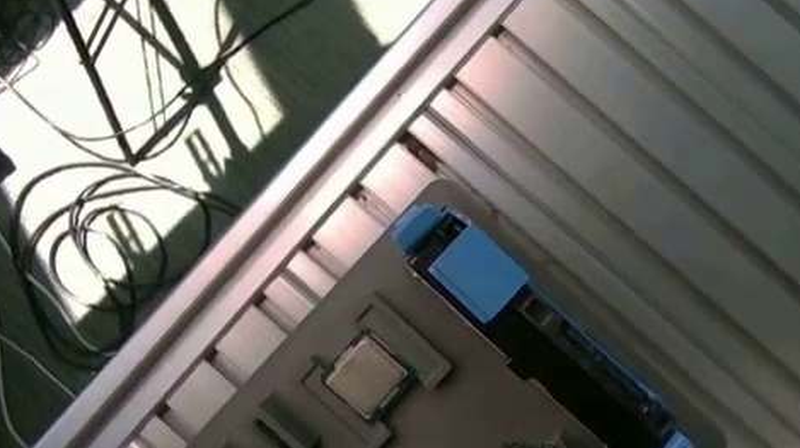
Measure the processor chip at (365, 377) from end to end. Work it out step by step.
Actual size ≈ 3.4 cm
Opposite edges: (342, 354), (388, 400)
Apparent size = sqrt((388 - 342)^2 + (400 - 354)^2) = 65 px
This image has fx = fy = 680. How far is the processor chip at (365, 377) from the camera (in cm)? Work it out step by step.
Distance from the camera = focal length * actual size / apparent size = 680 * 3.4 / 65 = 35.6 cm
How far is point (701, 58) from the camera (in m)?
0.384
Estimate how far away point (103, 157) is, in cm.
120.2
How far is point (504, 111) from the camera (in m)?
0.379
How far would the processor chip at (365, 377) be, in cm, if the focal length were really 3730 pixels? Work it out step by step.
Distance from the camera = focal length * actual size / apparent size = 3730 * 3.4 / 65 = 195.1 cm
